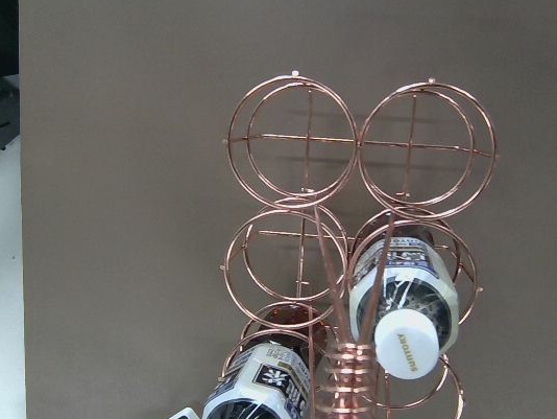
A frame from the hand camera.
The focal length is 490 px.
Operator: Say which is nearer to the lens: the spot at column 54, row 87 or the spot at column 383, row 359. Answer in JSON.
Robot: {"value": "spot at column 383, row 359"}
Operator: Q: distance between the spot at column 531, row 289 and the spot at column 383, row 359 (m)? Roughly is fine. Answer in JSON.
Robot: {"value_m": 0.26}
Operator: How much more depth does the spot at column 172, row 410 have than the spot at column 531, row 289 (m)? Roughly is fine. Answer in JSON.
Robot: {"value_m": 0.07}
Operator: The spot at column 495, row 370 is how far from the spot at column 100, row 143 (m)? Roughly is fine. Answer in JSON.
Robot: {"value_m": 0.46}
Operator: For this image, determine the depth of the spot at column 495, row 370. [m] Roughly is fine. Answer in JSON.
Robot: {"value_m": 0.47}
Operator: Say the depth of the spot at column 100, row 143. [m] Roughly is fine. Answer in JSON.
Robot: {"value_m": 0.50}
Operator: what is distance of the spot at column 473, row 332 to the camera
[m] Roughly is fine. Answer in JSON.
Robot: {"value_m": 0.47}
